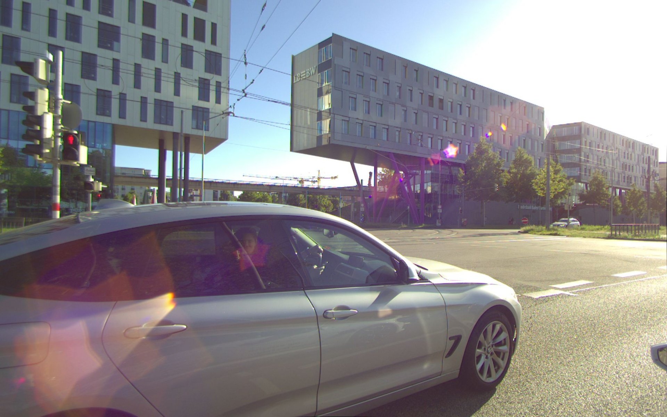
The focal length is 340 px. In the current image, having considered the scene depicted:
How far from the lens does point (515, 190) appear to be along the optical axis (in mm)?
58326

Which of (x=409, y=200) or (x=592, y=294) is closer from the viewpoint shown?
(x=592, y=294)

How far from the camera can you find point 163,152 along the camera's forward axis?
51.3m

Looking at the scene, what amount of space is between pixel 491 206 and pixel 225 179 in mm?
56158

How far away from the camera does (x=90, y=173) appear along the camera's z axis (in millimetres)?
15267

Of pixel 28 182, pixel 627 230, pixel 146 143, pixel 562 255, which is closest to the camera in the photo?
pixel 562 255

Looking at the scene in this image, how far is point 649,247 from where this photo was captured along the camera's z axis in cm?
1569

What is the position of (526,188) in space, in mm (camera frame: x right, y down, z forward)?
(31883, -3663, 57292)

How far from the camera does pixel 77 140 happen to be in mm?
7301

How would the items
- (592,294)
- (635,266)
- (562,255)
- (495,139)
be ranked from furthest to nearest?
(495,139)
(562,255)
(635,266)
(592,294)

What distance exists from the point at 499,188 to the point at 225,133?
139 feet

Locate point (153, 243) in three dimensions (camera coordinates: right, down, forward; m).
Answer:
(-1.25, 0.22, 2.34)

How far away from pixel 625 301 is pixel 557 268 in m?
3.55

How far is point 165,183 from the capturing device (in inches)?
2334

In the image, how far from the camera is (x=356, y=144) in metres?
54.7

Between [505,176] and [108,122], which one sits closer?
[108,122]

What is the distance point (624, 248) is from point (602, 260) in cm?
539

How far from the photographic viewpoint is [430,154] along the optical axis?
63.7 meters

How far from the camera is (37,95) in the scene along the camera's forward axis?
677 centimetres

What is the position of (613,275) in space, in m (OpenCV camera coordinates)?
(6.91, 1.53, 8.53)

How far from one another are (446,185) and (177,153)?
51741mm

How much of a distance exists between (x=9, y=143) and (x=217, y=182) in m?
32.5

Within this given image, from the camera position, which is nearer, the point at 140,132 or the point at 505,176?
the point at 140,132
